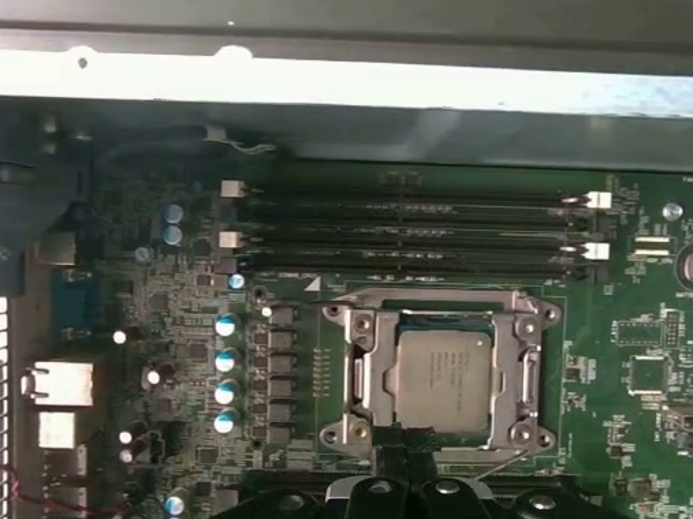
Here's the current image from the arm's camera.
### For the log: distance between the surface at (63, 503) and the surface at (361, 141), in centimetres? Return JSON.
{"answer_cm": 19.4}

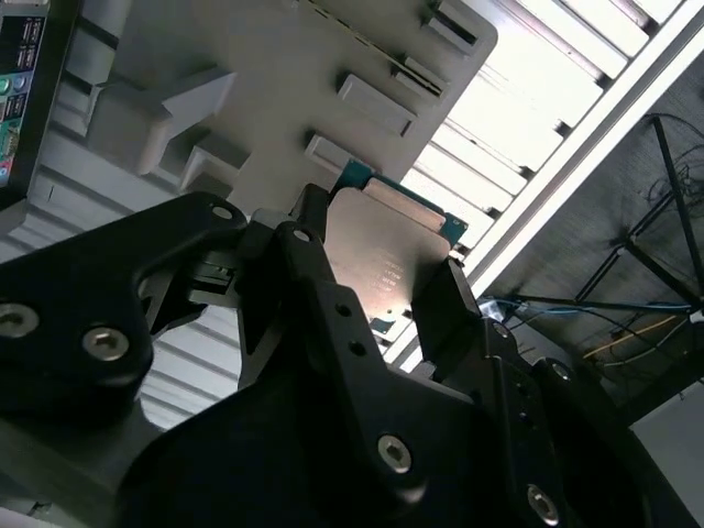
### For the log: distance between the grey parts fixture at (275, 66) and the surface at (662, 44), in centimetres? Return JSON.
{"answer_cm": 26.4}

